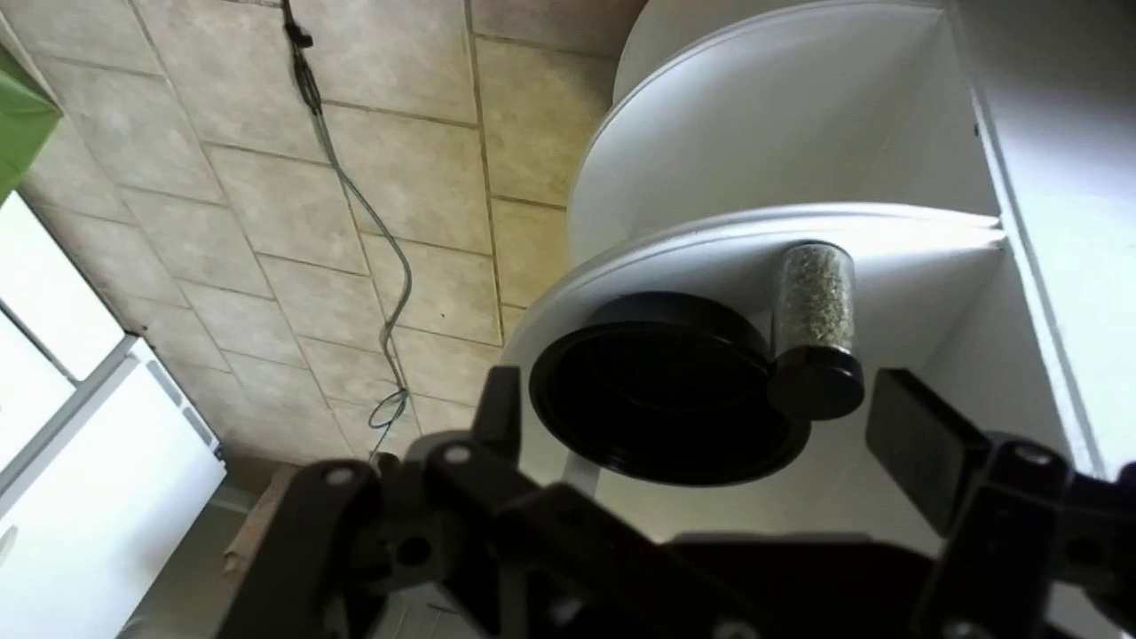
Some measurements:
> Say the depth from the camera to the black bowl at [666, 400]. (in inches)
19.4 in.
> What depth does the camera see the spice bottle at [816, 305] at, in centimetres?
32.4 cm.
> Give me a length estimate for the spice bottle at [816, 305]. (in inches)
3.8 in.
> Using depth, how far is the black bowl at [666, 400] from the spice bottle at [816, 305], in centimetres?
18.7 cm.
